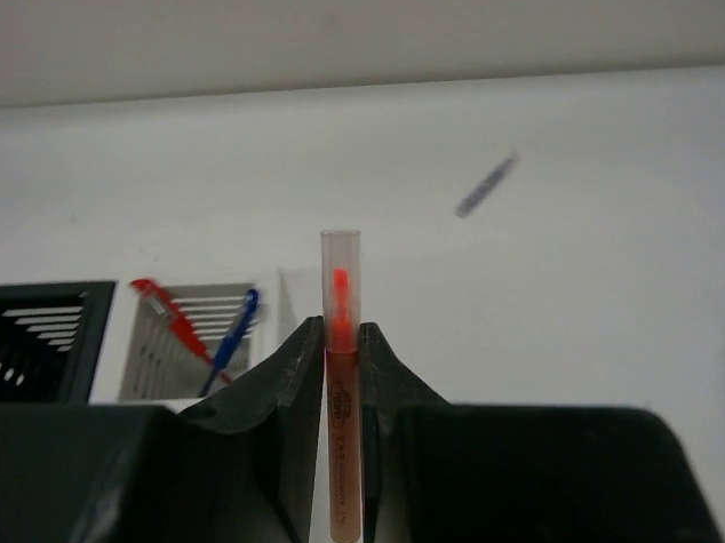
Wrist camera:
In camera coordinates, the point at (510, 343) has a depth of 406 mm.
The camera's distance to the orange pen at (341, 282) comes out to 138 mm.
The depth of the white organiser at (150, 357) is 284 mm.
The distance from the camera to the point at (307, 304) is 422 mm.
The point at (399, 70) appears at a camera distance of 582 mm.
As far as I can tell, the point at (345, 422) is 142 mm from the camera.
